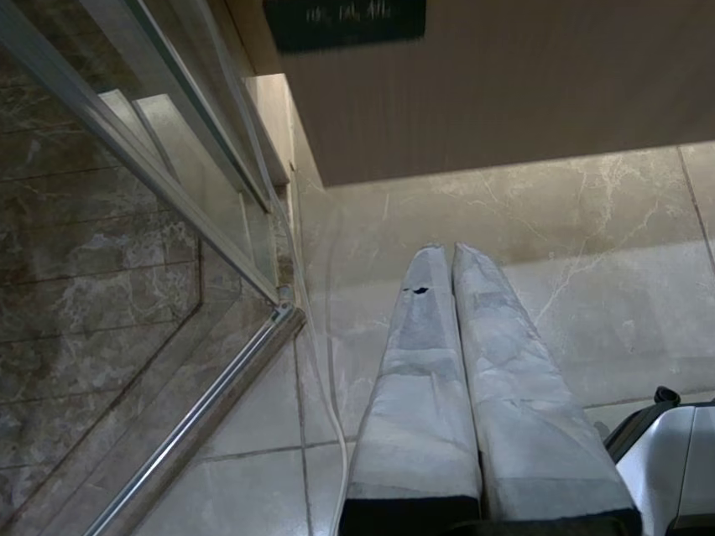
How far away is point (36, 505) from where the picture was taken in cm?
65.1

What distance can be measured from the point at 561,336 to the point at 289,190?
1.363 ft

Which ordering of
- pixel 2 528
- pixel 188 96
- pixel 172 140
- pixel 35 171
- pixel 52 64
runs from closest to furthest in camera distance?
pixel 52 64
pixel 172 140
pixel 188 96
pixel 2 528
pixel 35 171

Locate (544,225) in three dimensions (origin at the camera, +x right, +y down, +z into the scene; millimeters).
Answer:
(261, -60, 757)

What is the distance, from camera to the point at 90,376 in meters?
0.695

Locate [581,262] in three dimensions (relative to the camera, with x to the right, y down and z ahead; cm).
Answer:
(30.7, -0.6, 73.6)

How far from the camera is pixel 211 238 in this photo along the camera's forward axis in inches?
18.06

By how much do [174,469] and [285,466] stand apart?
131 mm

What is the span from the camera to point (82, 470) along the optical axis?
66.0 cm

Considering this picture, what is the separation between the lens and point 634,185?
0.764 metres

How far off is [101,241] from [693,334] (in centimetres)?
80.2

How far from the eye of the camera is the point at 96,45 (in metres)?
0.326

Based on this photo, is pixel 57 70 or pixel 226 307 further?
pixel 226 307

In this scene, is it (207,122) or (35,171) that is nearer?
(207,122)

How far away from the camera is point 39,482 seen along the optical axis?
0.659m

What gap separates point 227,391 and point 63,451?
0.206m

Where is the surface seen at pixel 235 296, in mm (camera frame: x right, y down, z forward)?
(-159, 38, 719)

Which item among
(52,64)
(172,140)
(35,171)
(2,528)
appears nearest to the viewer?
(52,64)

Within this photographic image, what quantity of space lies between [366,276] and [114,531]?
42.7cm

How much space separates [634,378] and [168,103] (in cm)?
62.3

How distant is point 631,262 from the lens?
731 mm

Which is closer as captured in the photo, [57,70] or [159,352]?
[57,70]

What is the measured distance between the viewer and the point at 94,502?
2.111ft
